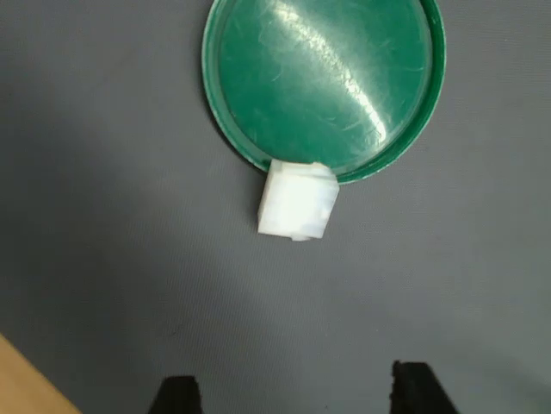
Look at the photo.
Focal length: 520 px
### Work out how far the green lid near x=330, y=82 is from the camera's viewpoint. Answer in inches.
Around 8 inches.

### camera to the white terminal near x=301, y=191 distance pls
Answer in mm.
Around 185 millimeters.

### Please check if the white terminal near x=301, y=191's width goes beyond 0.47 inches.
Yes.

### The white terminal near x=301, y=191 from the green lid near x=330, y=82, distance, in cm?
Around 4 centimeters.

